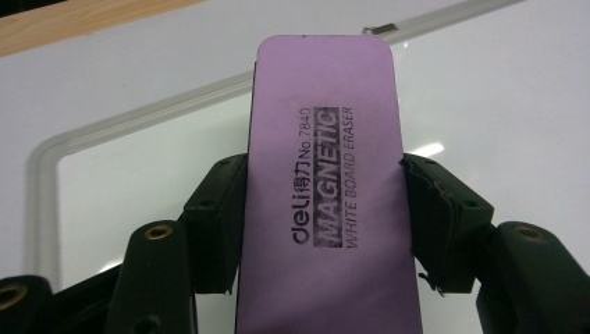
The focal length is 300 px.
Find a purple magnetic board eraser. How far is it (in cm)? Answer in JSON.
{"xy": [329, 270], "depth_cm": 7.9}
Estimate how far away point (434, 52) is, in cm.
21.2
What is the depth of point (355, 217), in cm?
8.3
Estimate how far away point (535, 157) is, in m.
0.171
